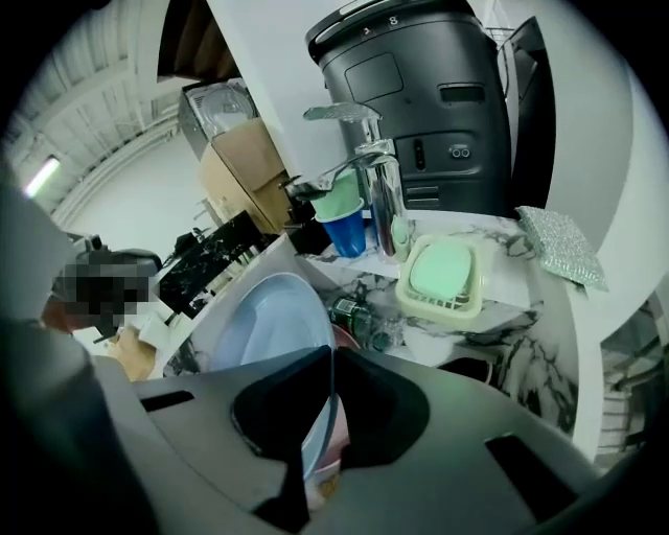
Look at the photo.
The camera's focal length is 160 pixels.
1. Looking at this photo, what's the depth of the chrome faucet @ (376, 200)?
0.166 m
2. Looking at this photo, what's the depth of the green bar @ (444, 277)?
0.141 m
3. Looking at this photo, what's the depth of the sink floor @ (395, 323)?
0.259 m
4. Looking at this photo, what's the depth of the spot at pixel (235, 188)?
0.541 m
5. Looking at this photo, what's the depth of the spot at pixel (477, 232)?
0.157 m
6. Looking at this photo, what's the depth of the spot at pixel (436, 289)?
0.138 m
